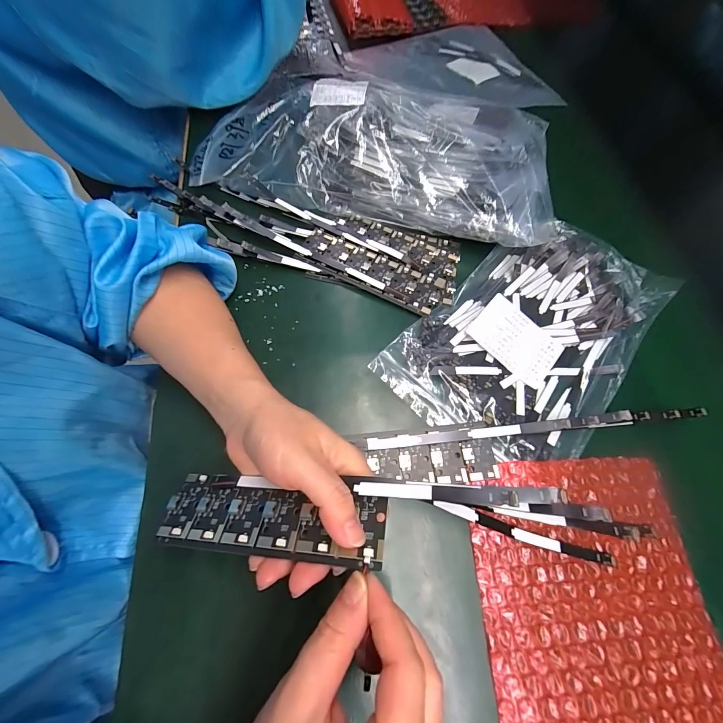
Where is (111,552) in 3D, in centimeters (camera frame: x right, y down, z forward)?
(-17.1, 13.0, 21.9)

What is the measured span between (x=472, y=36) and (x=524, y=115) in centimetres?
20.3

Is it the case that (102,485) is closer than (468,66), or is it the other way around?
(102,485)

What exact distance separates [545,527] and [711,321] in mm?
1806

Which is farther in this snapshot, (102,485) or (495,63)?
(495,63)

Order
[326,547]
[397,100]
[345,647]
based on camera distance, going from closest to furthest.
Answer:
[345,647], [326,547], [397,100]

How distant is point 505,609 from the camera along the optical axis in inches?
7.59

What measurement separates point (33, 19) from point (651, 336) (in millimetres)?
2154

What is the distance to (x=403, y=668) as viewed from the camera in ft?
0.358

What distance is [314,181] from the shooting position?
0.313m

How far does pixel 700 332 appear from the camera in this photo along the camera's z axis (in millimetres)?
1394

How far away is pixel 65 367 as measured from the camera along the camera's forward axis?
0.568 ft

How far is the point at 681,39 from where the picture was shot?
1.003 m

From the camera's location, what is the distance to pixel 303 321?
0.272 m

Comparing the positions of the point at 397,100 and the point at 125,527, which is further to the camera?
the point at 397,100

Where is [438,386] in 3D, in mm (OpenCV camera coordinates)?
(58, 19, 242)

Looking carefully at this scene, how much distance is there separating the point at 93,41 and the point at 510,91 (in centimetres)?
46.3

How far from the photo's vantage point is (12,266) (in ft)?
0.479

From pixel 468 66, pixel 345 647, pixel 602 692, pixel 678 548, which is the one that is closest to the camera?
pixel 345 647

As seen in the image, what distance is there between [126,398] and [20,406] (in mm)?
67

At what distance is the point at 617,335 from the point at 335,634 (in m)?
0.296

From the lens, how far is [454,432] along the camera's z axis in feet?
0.750

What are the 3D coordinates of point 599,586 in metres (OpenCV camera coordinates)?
(0.147, 0.139, 0.199)
